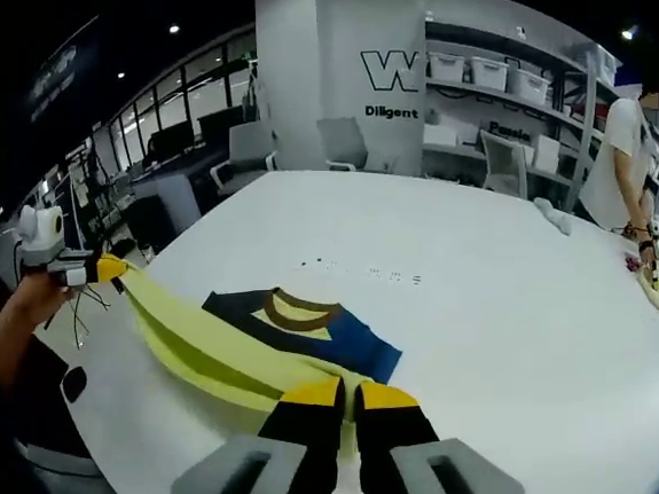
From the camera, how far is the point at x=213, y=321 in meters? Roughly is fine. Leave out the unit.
0.17
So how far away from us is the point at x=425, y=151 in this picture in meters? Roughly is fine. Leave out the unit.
2.08
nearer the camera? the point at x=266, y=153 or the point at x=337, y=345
point at x=337, y=345
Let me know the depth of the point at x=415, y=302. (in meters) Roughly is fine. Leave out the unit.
0.38
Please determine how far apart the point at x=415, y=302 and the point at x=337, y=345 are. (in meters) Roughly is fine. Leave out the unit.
0.15
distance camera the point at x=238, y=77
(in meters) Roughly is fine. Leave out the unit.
2.73
